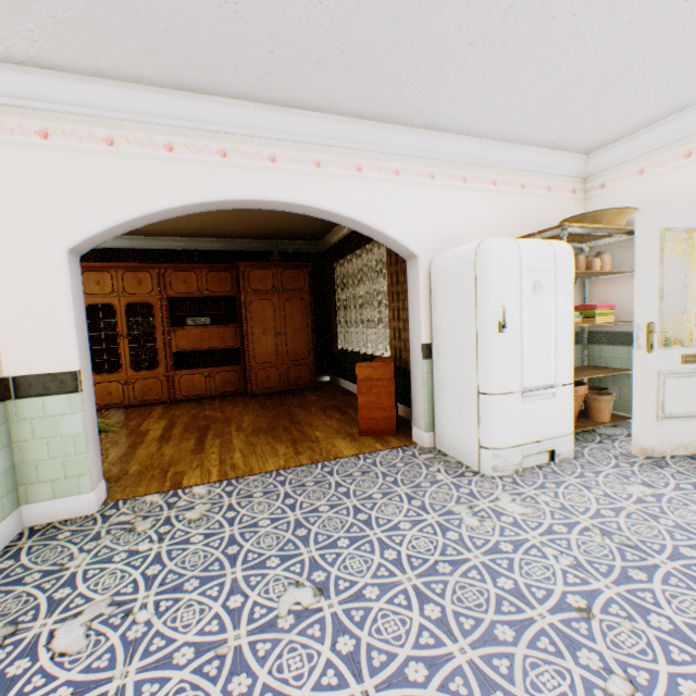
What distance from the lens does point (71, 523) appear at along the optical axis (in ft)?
8.49

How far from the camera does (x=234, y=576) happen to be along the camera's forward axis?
1955 mm

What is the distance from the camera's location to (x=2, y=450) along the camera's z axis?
2406 mm

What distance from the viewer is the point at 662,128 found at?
3449mm

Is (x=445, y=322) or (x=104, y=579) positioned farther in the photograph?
(x=445, y=322)

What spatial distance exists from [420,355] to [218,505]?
2349mm

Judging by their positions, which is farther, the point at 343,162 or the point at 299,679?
the point at 343,162

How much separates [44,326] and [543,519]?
3.79m

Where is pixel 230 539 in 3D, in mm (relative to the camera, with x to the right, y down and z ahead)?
(-778, 1266, 2295)

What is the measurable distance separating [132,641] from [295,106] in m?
3.64

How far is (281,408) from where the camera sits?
19.0ft

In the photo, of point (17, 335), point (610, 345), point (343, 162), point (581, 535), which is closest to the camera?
point (581, 535)

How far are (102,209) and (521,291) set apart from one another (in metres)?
3.40

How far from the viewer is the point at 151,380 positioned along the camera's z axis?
253 inches

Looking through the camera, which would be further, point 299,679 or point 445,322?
point 445,322

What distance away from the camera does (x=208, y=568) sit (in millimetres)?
2035

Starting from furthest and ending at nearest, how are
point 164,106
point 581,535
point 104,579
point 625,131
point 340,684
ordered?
point 625,131
point 164,106
point 581,535
point 104,579
point 340,684

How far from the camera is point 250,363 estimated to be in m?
6.75

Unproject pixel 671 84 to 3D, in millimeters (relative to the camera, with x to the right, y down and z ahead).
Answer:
(2660, -2168, 2861)

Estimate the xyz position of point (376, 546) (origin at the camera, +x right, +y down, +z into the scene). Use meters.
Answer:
(0.18, 1.23, 2.15)

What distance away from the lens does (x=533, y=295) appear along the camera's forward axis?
9.87 ft

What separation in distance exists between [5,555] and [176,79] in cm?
344

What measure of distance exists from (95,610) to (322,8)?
3493mm
